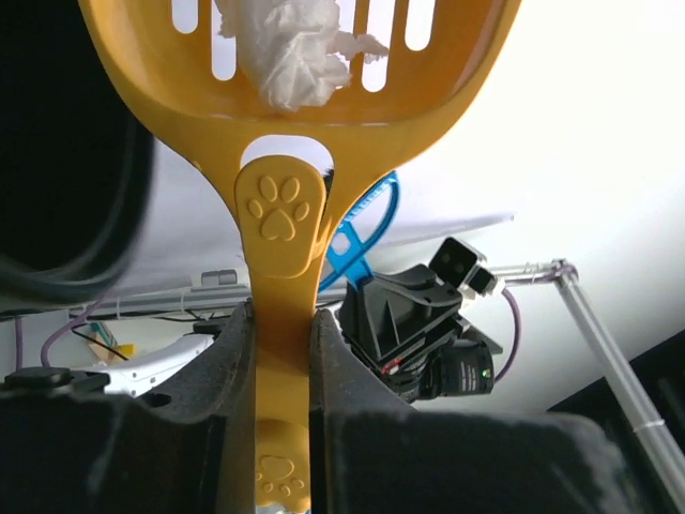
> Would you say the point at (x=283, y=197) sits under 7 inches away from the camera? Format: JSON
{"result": true}
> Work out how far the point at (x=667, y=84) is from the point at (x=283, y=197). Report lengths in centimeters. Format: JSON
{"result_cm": 86.6}
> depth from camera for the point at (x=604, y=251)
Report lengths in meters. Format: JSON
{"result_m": 1.157}
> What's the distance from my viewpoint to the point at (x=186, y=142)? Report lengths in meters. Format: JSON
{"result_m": 0.112}
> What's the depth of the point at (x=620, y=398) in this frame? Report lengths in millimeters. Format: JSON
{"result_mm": 783}
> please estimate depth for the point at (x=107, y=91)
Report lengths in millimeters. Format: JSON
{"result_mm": 180}
